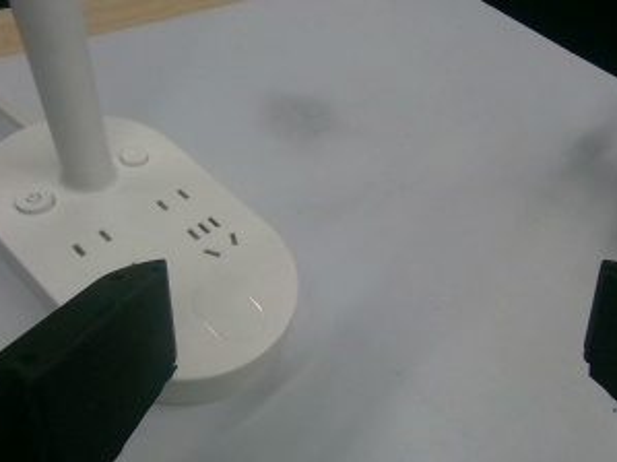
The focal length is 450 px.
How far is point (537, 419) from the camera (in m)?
0.238
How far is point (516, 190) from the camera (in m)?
0.354
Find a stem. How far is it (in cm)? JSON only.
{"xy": [67, 93], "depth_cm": 17.8}
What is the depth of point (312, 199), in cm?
29.8
